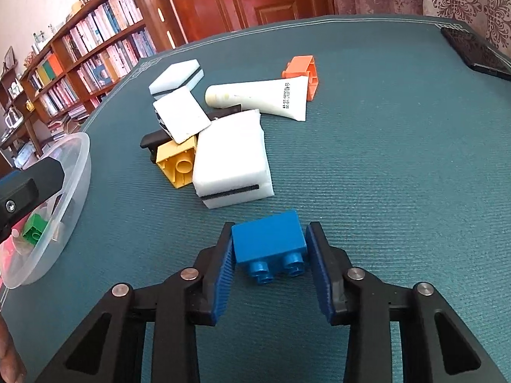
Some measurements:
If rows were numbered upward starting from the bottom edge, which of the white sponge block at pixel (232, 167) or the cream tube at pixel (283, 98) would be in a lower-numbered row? the white sponge block
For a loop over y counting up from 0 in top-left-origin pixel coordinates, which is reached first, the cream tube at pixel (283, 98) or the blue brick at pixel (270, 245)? the cream tube
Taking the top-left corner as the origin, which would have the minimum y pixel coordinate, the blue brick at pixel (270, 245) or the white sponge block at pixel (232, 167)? the white sponge block
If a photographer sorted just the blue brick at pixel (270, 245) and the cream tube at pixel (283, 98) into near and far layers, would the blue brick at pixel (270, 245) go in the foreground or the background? the foreground
